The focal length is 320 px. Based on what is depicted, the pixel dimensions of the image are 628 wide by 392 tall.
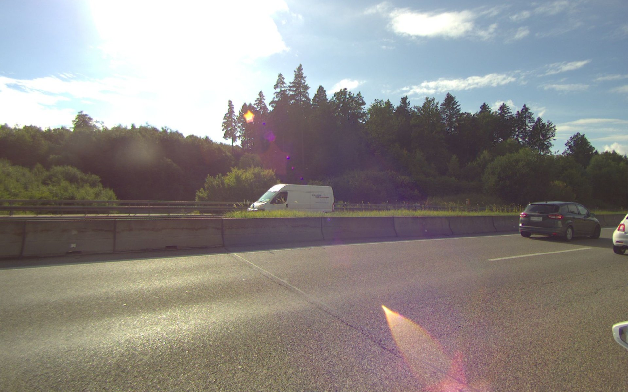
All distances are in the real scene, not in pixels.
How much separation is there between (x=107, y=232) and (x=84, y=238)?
0.47 meters

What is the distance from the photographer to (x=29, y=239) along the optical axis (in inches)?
294

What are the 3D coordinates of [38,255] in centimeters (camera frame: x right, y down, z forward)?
(-638, 126, 739)

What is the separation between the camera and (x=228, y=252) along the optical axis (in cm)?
863

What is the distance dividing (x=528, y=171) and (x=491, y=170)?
6.13 metres

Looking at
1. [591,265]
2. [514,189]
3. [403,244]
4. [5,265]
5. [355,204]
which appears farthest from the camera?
[514,189]

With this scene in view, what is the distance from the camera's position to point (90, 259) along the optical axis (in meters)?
7.41

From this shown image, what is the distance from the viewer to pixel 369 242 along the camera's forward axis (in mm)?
11004

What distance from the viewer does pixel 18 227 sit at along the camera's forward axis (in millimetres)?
7402

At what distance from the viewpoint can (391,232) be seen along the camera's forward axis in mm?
13118

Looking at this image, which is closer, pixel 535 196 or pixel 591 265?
pixel 591 265

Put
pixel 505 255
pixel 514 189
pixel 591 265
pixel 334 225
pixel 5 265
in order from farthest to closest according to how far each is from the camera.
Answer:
1. pixel 514 189
2. pixel 334 225
3. pixel 505 255
4. pixel 591 265
5. pixel 5 265

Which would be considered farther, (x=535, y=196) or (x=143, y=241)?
(x=535, y=196)

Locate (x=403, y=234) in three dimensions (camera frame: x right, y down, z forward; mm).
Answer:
(3605, 1454, 13381)

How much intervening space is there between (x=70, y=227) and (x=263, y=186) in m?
27.5

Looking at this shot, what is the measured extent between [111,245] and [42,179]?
70327 millimetres

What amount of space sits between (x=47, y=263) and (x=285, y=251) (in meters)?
5.33

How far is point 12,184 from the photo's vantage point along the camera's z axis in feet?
166

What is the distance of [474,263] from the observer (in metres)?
7.86

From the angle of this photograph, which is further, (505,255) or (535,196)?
(535,196)

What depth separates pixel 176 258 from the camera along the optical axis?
25.6 feet

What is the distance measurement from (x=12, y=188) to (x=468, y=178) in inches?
3292

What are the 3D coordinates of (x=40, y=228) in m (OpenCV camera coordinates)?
(-6.50, 0.68, 7.58)
